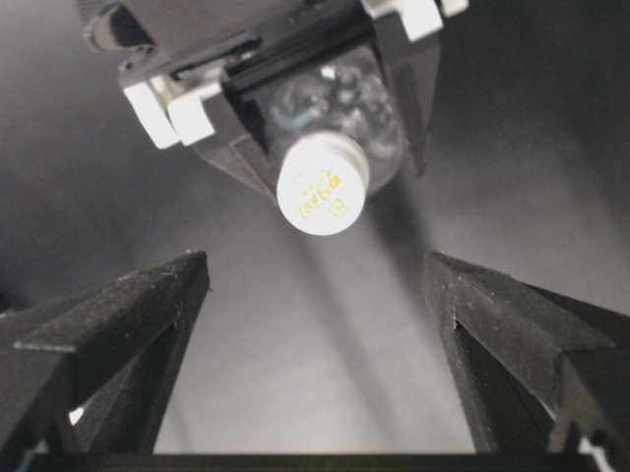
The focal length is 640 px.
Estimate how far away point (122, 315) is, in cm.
10.5
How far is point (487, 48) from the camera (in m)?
0.377
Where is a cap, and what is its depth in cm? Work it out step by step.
Location: (322, 197)
Edge pixels: (310, 234), (335, 133)
Apparent size = √((335 - 310)² + (234 - 133)²) = 104 px
True size ≈ 3.8 cm
Depth = focal length × true size / apparent size = 640 × 3.8 / 104 = 23.4 cm
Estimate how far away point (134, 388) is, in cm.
12.4
